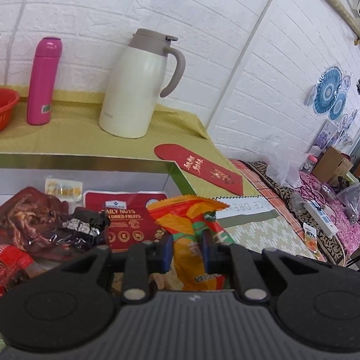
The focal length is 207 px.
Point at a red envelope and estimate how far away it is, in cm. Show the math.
Pixel: (201, 169)
Edge pixels: (157, 145), (243, 188)
Apparent size = √((243 - 157)² + (188 - 145)²) = 96 px
Real size ≈ 22.9 cm
Depth = focal length × real size / apparent size = 207 × 22.9 / 96 = 49.4 cm
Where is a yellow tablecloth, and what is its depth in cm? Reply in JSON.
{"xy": [79, 136], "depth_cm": 38.8}
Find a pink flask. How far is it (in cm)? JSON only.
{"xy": [43, 80], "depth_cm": 30.0}
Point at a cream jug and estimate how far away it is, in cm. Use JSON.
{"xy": [137, 86], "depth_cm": 39.7}
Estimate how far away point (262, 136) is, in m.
0.89
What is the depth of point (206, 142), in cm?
63.2
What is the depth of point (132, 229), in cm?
24.1
